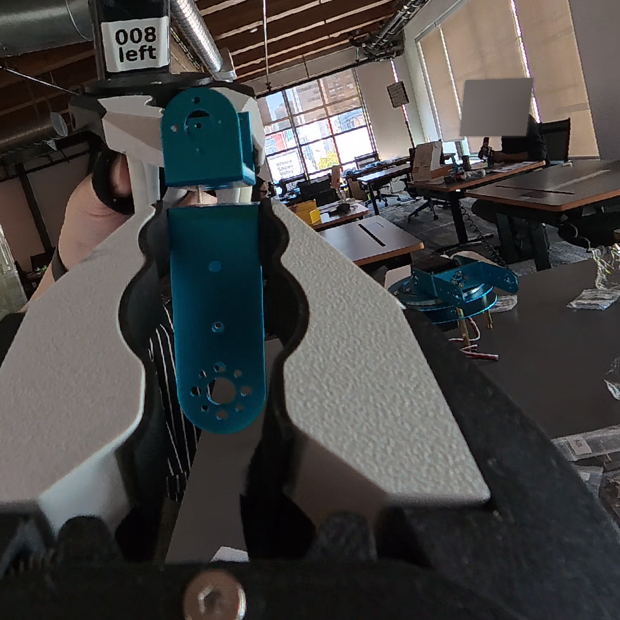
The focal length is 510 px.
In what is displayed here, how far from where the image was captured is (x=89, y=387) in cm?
7.5

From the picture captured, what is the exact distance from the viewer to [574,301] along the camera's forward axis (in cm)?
69.7

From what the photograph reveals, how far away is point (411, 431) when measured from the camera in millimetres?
78

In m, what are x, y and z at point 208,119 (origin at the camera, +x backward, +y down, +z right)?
(-0.133, -0.053, -0.029)

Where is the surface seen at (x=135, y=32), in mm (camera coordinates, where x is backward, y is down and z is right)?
(-262, -159, -101)

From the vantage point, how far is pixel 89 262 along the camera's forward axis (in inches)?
3.95

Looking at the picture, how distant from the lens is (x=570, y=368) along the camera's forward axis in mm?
558

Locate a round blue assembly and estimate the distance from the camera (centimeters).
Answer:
[458, 288], 54.5 centimeters

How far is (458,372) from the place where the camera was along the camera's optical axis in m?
0.088

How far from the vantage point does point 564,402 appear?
0.501m

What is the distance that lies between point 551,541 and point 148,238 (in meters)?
0.088

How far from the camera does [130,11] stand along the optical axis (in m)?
0.252
